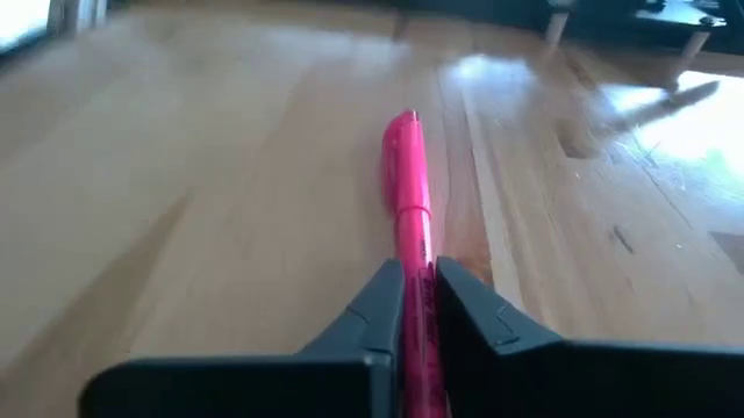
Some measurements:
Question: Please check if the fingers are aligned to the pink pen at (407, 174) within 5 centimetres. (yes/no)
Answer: yes

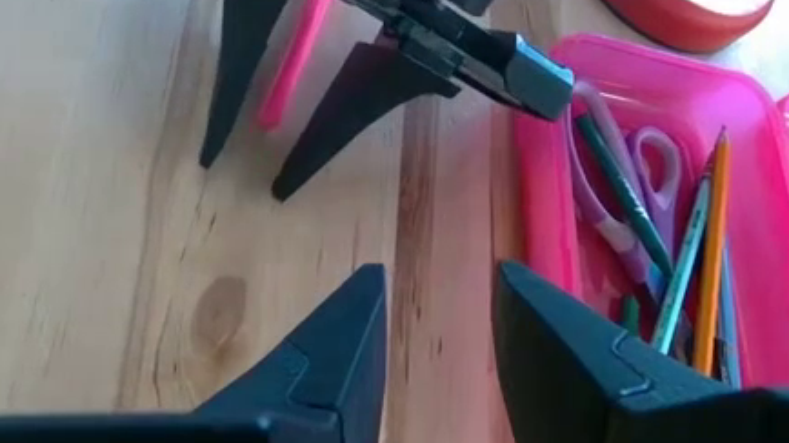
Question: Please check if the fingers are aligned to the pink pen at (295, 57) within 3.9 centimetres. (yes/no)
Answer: no

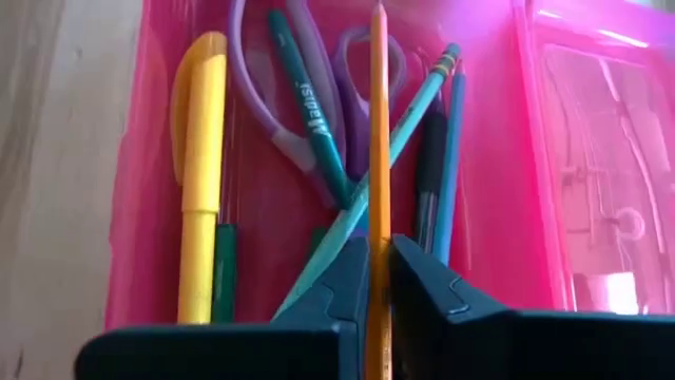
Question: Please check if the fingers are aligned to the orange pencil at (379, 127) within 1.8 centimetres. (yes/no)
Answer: no

